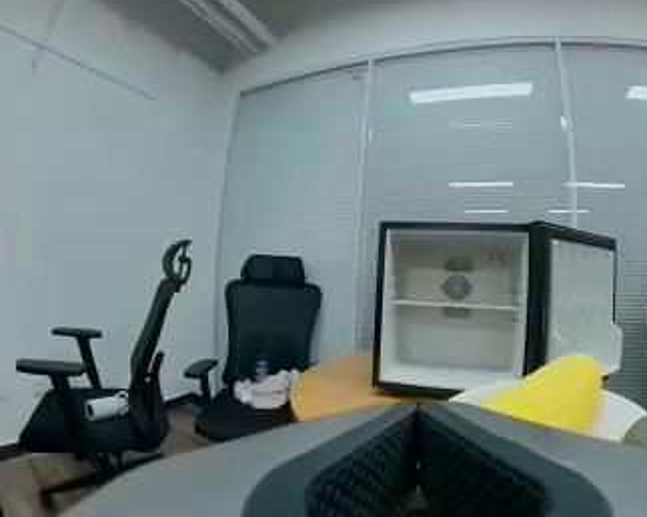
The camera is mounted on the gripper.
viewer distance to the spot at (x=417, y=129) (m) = 1.47
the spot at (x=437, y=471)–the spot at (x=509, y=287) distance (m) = 0.88
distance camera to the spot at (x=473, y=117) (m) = 1.32
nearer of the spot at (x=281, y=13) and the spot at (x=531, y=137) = spot at (x=531, y=137)
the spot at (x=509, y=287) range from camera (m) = 0.79
